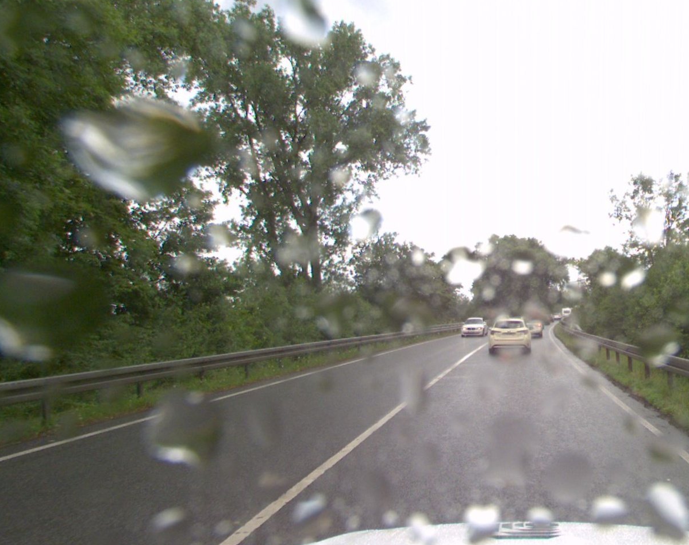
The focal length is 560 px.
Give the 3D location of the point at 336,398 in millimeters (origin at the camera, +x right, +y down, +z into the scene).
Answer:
(-64, 2365, 10877)

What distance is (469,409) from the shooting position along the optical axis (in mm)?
8835

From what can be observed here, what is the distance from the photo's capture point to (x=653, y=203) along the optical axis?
32.4 m

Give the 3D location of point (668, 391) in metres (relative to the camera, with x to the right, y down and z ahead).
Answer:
(5.80, 2.11, 8.86)

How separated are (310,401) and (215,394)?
2644 mm

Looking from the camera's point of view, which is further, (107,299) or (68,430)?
(107,299)

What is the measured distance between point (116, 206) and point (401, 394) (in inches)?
405

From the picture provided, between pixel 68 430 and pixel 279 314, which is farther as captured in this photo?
pixel 279 314

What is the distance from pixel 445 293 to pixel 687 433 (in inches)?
2100

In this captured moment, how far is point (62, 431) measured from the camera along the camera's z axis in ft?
29.8

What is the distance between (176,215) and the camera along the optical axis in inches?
787

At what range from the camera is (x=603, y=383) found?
11.2 metres

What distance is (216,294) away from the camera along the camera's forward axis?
844 inches

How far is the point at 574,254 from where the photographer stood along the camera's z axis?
170 ft

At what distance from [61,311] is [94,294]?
1342mm

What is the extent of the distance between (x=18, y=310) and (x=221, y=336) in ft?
17.0

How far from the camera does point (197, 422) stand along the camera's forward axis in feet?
30.6

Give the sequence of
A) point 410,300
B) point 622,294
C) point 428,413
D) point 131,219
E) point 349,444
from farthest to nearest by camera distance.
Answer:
point 410,300
point 622,294
point 131,219
point 428,413
point 349,444

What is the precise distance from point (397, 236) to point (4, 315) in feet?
153

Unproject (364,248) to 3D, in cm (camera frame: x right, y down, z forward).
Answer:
(219, -210, 5147)

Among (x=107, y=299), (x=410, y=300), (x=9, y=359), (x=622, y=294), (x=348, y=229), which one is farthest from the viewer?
(x=410, y=300)

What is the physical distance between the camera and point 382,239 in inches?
2040
